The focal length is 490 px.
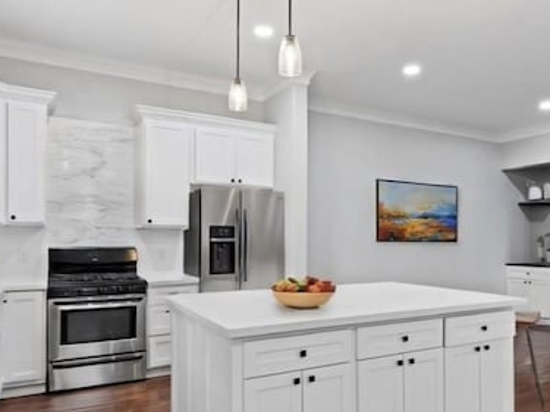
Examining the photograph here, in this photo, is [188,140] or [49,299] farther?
[188,140]

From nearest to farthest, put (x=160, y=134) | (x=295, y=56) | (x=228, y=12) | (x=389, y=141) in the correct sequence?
1. (x=295, y=56)
2. (x=228, y=12)
3. (x=160, y=134)
4. (x=389, y=141)

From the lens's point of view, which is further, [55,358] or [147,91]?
[147,91]

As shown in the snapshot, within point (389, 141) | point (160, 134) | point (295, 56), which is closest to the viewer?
point (295, 56)

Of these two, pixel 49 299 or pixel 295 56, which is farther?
pixel 49 299

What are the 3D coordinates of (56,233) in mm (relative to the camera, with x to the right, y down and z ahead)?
(-1901, 247, 4408)

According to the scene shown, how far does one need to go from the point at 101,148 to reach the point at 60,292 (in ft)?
4.60

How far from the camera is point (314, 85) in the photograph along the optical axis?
17.0 ft

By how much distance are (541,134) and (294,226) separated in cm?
428

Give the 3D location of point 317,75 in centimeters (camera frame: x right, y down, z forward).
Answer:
(43, -130, 485)

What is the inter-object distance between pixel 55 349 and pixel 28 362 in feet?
0.64

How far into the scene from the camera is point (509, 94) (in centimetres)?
530

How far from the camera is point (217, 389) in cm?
222

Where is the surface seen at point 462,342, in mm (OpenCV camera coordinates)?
(1060, 770, 2656)

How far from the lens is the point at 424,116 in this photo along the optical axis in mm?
6371

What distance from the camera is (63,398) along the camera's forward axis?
379 cm

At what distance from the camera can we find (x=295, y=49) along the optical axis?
2421mm

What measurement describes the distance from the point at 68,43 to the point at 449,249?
523 cm

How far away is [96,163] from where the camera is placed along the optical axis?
459cm

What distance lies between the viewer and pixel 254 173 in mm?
4870

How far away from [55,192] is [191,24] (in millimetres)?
1915

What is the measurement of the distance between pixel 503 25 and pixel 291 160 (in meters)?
2.17

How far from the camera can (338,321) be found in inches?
88.8
